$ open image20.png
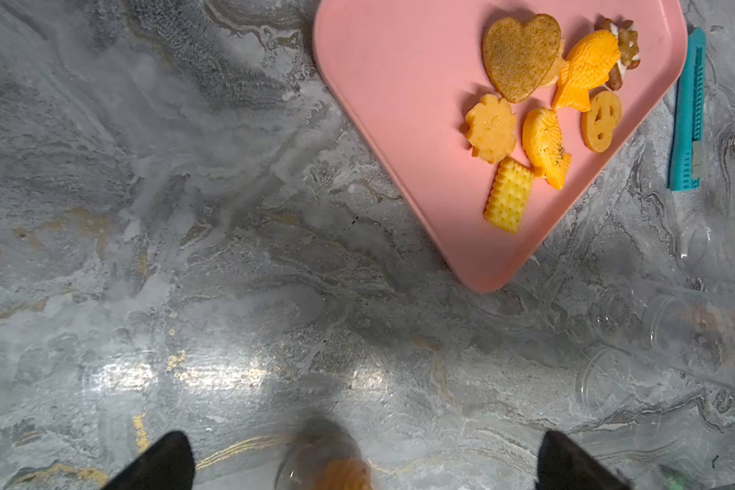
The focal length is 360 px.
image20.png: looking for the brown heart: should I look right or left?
Right.
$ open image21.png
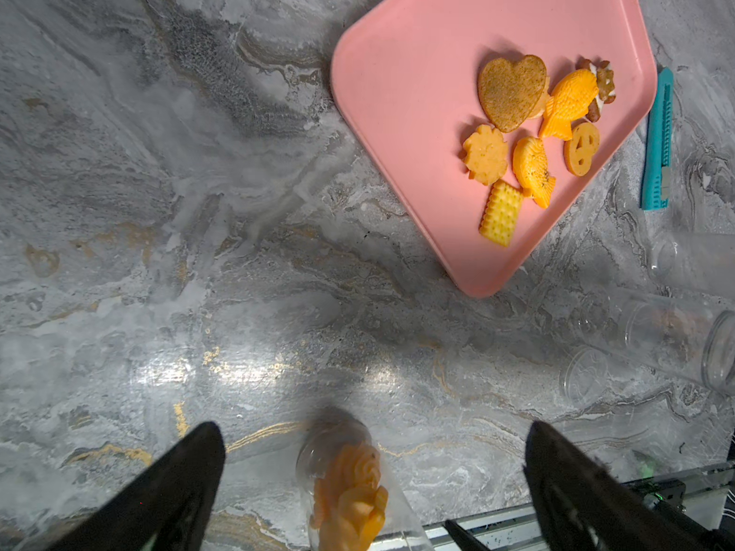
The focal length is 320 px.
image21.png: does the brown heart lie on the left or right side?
Right.
